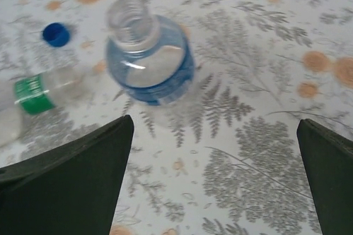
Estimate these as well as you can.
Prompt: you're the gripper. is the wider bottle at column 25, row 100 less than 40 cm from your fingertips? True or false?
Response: true

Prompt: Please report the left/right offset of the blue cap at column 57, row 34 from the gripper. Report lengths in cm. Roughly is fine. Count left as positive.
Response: +21

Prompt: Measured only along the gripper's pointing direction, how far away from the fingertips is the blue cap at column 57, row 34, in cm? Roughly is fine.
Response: 20

